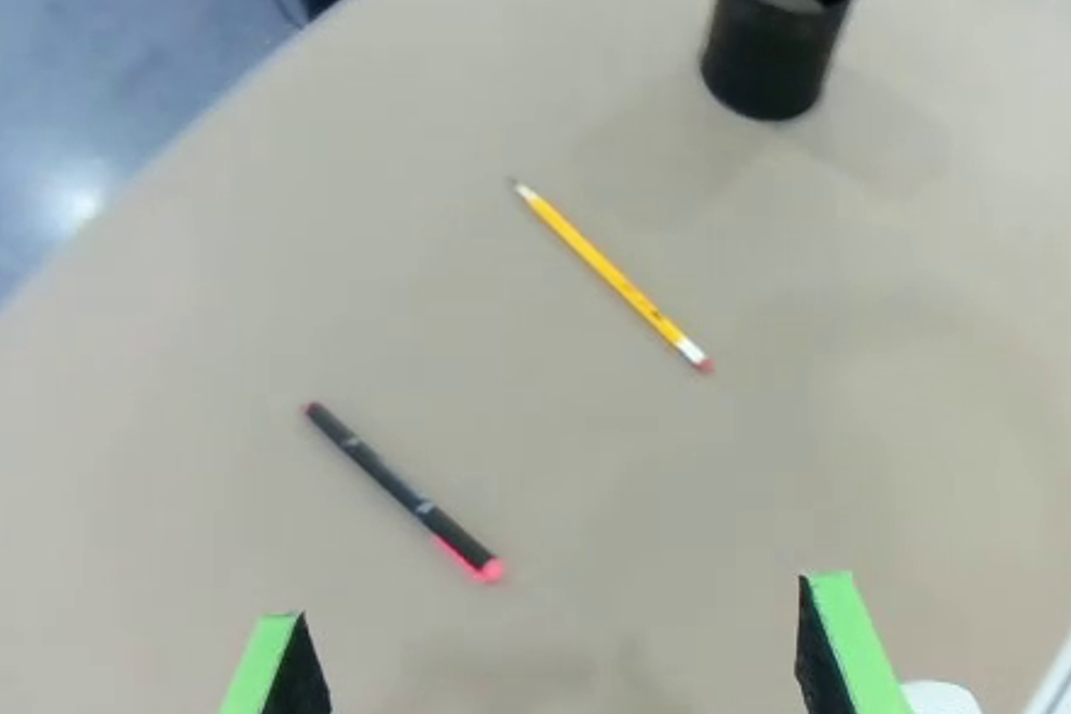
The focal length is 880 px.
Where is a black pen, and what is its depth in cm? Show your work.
Location: (457, 542)
Opposite edges: (315, 404), (497, 579)
Size in the image = sqrt((497 - 315)^2 + (579 - 404)^2) = 252 px
Actual size: about 13.3 cm
Depth = focal length * actual size / size in the image = 880 * 13.3 / 252 = 46.4 cm
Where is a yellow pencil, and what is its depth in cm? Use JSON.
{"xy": [533, 197], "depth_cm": 50.3}
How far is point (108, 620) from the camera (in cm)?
42.4
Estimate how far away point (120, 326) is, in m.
0.48
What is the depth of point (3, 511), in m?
0.45
